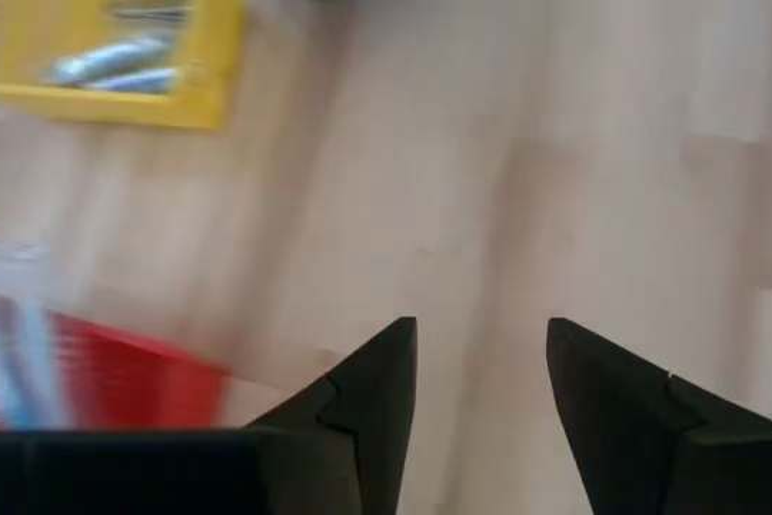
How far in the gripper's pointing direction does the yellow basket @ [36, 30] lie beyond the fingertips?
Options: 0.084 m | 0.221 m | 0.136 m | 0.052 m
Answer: 0.221 m
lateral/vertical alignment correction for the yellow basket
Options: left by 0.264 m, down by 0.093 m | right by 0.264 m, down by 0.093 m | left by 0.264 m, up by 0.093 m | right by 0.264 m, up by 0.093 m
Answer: left by 0.264 m, up by 0.093 m
